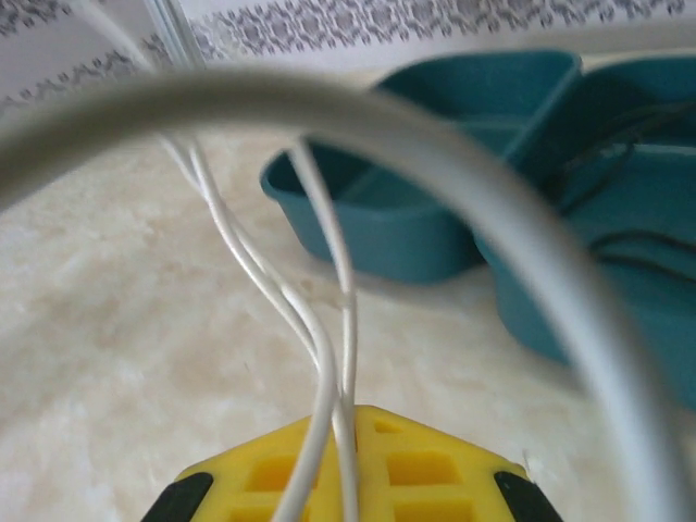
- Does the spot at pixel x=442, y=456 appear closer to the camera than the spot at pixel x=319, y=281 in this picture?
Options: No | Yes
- Yes
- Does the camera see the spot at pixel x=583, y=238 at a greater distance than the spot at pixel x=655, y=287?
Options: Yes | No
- Yes
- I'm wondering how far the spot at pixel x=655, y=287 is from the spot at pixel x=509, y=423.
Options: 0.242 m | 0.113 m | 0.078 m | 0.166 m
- 0.113 m
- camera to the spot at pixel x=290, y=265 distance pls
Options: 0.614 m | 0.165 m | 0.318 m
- 0.318 m
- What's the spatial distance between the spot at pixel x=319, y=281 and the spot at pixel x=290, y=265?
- 0.032 m
